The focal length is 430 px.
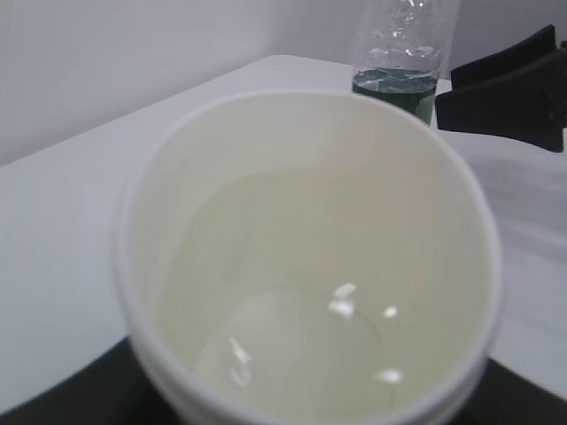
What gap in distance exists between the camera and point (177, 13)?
0.490 meters

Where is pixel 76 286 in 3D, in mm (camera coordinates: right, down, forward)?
(-118, 50, 250)

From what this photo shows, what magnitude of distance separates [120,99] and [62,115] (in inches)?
2.65

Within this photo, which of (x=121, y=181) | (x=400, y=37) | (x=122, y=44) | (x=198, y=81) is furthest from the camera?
(x=198, y=81)

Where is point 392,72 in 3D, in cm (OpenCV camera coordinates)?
(7.0, -8.1, 28.1)

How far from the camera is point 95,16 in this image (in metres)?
0.408

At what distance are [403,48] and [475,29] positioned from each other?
4.211 ft

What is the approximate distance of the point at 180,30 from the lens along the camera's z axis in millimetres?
503

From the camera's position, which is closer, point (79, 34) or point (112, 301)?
point (112, 301)

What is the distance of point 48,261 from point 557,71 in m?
0.307

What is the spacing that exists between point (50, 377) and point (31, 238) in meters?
0.116

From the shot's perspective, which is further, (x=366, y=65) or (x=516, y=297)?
(x=366, y=65)

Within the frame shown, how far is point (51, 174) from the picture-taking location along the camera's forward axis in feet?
1.160

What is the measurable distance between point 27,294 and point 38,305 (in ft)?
0.041

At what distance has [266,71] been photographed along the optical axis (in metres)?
0.610

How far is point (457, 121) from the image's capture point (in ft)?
0.904

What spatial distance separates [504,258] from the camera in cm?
27.2

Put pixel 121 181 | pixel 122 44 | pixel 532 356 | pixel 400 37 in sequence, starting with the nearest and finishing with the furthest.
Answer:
1. pixel 532 356
2. pixel 400 37
3. pixel 121 181
4. pixel 122 44

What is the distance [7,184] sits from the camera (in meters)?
0.340

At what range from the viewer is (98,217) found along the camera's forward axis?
1.004 feet

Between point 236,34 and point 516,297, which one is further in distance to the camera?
point 236,34

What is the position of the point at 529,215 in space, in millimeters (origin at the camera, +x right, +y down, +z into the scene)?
(174, 12, 311)

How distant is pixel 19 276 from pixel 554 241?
33.2 centimetres
